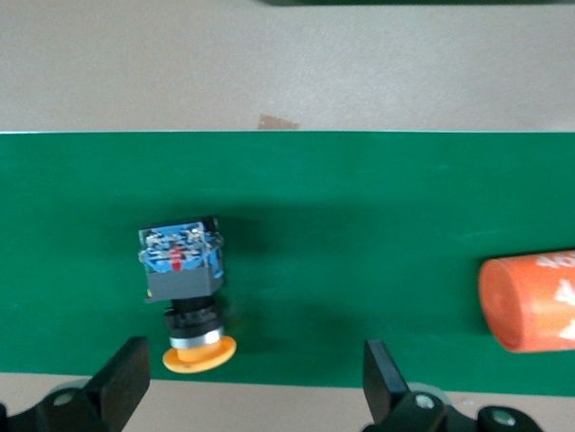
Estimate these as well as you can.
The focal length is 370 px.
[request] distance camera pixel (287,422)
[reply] 11.9 inches
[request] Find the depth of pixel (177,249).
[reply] 7.1 inches
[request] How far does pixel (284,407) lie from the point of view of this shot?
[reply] 11.9 inches
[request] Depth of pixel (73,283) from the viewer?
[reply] 8.4 inches
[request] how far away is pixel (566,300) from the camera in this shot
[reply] 6.7 inches
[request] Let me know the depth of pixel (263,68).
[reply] 10.1 inches
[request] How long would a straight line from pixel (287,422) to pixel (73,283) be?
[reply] 8.0 inches
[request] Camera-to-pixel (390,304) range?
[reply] 8.1 inches
